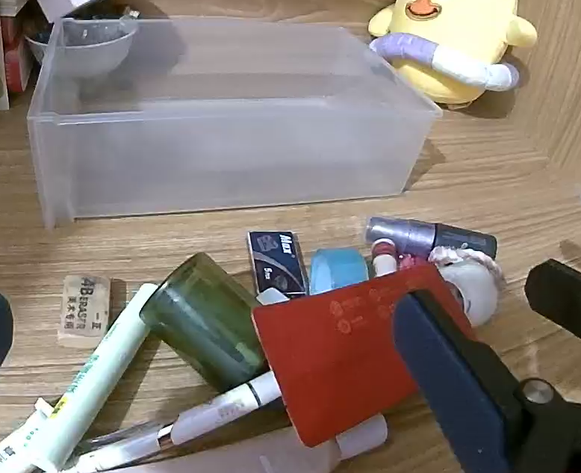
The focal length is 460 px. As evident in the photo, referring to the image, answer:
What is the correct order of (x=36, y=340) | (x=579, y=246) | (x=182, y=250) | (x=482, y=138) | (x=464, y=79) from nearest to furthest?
(x=36, y=340), (x=182, y=250), (x=579, y=246), (x=464, y=79), (x=482, y=138)

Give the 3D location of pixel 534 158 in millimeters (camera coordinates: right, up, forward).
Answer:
(267, 71, 442)

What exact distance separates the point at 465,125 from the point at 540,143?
97mm

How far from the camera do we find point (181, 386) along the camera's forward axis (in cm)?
20.1

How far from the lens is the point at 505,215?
355 millimetres

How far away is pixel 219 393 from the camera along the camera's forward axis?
0.190 meters

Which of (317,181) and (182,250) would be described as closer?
(182,250)

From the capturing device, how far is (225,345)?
0.179m

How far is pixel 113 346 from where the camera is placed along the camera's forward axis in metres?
0.184

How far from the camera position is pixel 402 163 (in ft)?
1.050

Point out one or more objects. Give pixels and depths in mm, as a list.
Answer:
- red pouch (338, 353): 171 mm
- white pen (204, 416): 165 mm
- pale green tube (99, 375): 172 mm
- purple bottle (428, 237): 281 mm
- yellow chick plush (458, 24): 397 mm
- eraser (86, 305): 219 mm

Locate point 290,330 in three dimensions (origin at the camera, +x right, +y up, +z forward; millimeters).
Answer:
(1, -34, 164)

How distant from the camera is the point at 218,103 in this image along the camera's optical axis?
0.392m

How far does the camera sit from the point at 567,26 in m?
0.386

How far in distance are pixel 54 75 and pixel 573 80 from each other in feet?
1.585

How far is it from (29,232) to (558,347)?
0.339m

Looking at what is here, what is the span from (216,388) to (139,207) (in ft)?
0.428

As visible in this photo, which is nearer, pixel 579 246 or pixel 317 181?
pixel 317 181
